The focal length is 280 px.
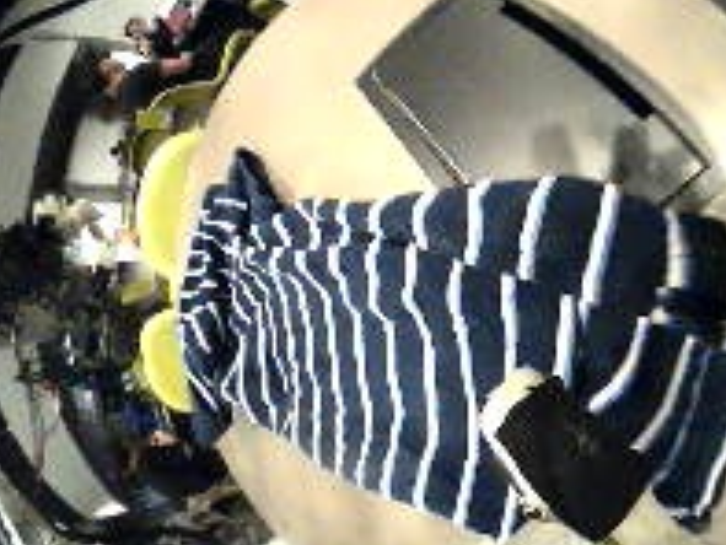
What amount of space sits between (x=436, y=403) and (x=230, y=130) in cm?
43.9

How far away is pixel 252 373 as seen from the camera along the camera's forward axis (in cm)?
28.2

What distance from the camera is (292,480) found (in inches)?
12.08

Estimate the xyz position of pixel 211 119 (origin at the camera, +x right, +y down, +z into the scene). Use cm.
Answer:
(-28.9, -27.1, 45.3)

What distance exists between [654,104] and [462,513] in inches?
9.83

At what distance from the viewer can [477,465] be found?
0.429ft

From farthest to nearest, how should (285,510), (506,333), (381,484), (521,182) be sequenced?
(285,510) > (381,484) > (506,333) > (521,182)

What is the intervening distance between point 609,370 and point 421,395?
0.111 m

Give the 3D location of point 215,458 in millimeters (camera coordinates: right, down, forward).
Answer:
(-881, 1003, 1317)

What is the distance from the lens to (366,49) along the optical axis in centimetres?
20.0

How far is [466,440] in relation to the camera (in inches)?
5.53

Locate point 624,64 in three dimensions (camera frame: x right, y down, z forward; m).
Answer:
(0.126, -0.114, 0.078)

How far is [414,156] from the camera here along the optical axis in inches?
6.64

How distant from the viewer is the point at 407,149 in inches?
6.78

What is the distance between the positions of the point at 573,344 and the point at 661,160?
101 mm

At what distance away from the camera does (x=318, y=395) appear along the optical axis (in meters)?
0.227

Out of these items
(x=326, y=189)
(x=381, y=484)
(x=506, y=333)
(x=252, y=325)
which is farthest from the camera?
(x=252, y=325)

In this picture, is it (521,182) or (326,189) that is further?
(326,189)

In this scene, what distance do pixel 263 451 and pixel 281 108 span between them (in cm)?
43.2

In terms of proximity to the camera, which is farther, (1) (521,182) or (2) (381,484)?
(2) (381,484)

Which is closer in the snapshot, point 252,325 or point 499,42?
point 499,42

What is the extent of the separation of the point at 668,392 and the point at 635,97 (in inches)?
5.55

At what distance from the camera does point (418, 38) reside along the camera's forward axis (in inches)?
6.48
